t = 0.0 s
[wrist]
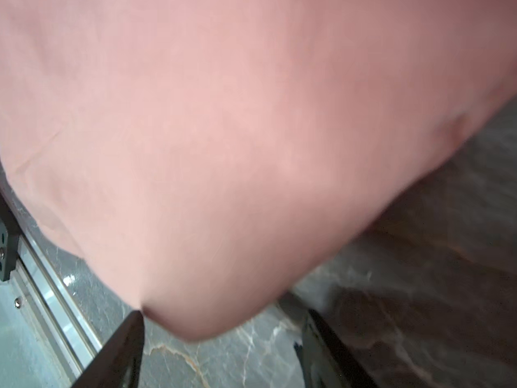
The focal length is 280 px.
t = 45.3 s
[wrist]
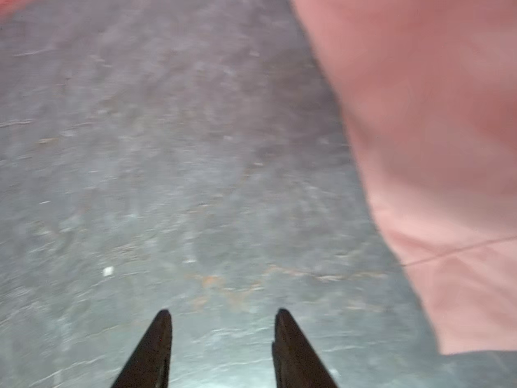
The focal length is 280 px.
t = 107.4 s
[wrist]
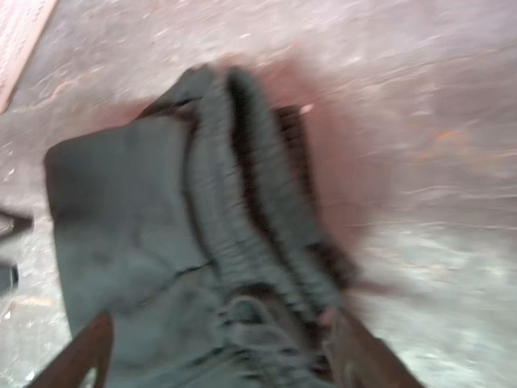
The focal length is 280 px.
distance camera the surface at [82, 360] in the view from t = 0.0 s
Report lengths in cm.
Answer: ~20.9 centimeters
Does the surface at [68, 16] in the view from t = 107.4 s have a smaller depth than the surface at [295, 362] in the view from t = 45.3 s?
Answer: nope
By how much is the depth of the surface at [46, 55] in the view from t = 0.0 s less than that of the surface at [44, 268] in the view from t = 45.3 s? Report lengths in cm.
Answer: 14.7 centimeters
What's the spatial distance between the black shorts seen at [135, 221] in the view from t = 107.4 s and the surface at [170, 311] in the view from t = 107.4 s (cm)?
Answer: ~6.7 centimeters
